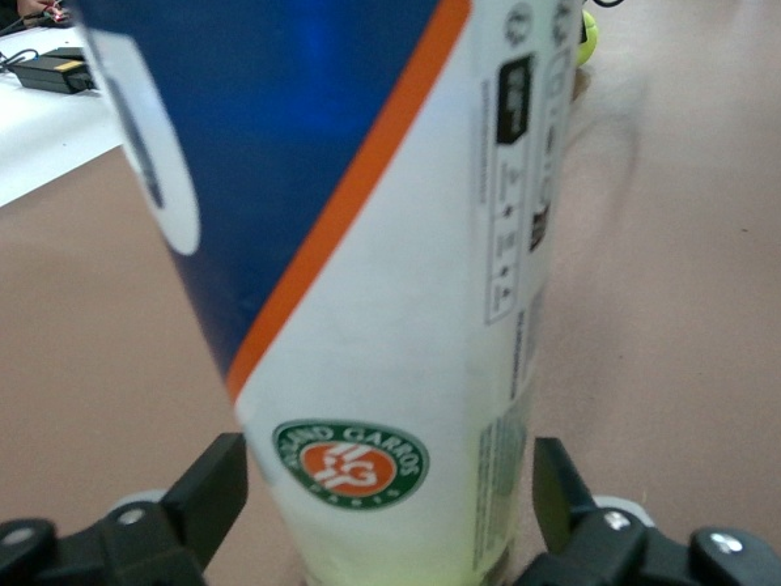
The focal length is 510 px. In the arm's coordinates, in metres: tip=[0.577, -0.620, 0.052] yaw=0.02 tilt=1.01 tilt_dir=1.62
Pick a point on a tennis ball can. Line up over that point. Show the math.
Tennis ball can: at (344, 127)
Going straight down, the gripper lands at: (404, 544)
Gap right in the picture ≈ 0.007 m (measured in the arm's xy plane; from this camera angle, the point appears left of the landing spot)
Gap up in the picture ≈ -0.024 m (measured in the arm's xy plane; from this camera angle, the point appears above the landing spot)
Picture right, in the arm's axes = (cos(yaw), sin(yaw)) = (cos(0.02), sin(0.02)) = (1.000, 0.020)
Picture up, in the arm's axes = (-sin(yaw), cos(yaw)) = (-0.020, 1.000)
Move = gap right × picture right + gap up × picture up = 0.007 × (1.000, 0.020) + (-0.024) × (-0.020, 1.000) = (0.007, -0.024) m
Target = tip + move = (0.577, -0.620) + (0.007, -0.024) = (0.584, -0.644) m
Length of the move = √(0.007² + (-0.024)²) = 0.025 m
Lined up before the move (within 0.02 m)? 0.025 ≥ 0.02, so no
